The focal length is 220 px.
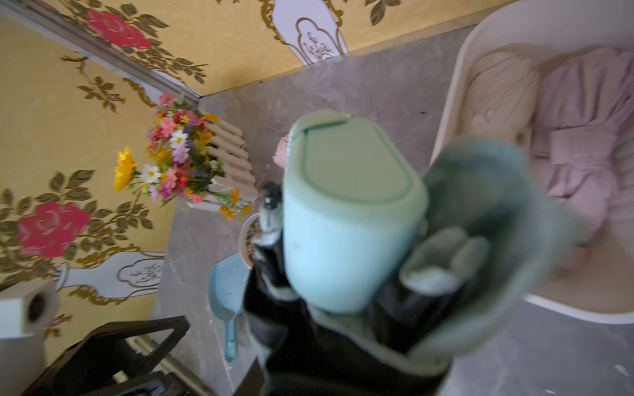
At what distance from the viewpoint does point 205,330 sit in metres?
0.529

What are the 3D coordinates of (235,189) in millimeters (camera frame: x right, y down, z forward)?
(-183, -19, 464)

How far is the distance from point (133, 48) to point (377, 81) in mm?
606

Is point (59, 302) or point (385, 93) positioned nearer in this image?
point (385, 93)

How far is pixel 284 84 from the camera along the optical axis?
54.8cm

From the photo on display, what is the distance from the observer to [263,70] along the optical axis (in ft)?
1.853

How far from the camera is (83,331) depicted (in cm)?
55.4

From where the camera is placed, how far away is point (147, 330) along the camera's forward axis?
0.767 feet

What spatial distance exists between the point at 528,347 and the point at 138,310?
893 mm

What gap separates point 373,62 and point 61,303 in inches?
33.79

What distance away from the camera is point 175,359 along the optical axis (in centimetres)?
56.0

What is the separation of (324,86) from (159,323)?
1.533 feet

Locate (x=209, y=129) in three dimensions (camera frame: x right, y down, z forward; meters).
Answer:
(-0.250, -0.141, 0.484)

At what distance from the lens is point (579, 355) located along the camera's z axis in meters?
0.242

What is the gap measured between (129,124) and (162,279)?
0.420 meters

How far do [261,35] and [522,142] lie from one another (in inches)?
19.23

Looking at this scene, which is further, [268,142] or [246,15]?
[268,142]

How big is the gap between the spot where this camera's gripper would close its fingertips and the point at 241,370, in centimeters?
48.8

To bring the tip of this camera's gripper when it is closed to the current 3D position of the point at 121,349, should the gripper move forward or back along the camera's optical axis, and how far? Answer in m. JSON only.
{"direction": "forward", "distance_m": 0.135}

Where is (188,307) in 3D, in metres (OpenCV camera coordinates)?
(-0.350, 0.261, 0.575)

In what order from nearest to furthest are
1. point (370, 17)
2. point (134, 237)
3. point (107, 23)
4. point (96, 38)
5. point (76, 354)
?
point (76, 354) < point (370, 17) < point (107, 23) < point (96, 38) < point (134, 237)

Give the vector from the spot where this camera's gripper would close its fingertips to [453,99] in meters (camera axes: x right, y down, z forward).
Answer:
(0.128, -0.143, 0.126)

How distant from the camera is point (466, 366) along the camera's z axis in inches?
11.26

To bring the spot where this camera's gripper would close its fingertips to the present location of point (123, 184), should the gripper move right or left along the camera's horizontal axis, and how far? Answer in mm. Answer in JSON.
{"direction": "left", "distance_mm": 335}

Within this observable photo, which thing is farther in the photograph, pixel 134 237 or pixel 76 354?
pixel 134 237

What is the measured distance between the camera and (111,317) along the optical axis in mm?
602

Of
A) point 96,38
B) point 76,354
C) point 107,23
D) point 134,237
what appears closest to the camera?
point 76,354
